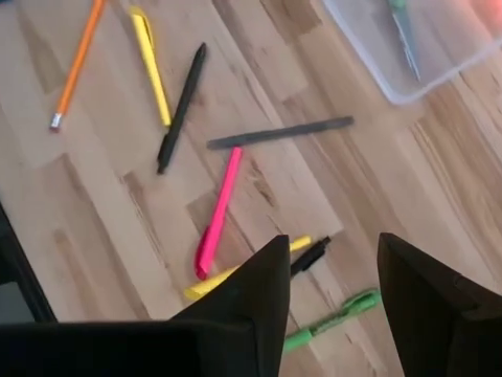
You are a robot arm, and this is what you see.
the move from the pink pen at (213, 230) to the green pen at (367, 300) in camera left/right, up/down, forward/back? Right 0.152 m, down 0.065 m, back 0.013 m
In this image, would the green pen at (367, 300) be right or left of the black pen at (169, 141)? Right
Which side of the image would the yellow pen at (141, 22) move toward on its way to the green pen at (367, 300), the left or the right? Right
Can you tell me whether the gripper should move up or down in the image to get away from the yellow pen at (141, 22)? Down
